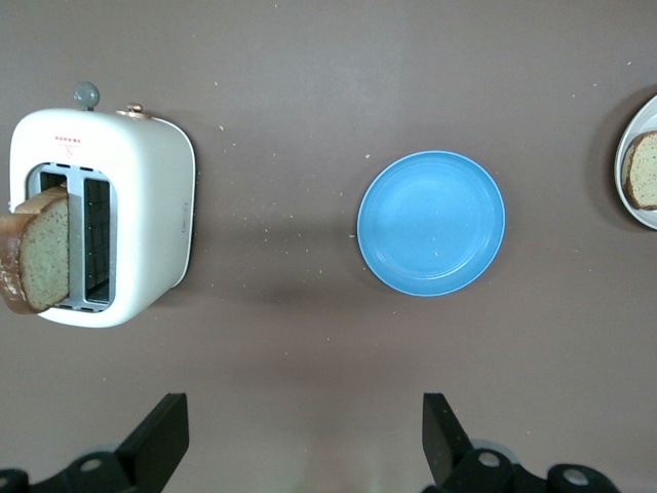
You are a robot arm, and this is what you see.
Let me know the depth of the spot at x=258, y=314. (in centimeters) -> Its depth is about 59.1 centimeters.
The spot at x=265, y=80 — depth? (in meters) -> 0.509 meters, roughly.
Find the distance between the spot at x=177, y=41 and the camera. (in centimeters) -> About 49.7 centimeters from the camera.
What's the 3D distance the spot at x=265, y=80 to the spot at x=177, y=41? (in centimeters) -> I'd say 11.9 centimeters.
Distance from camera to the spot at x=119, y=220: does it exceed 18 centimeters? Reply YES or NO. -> YES
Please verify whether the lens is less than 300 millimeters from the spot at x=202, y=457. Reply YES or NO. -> NO
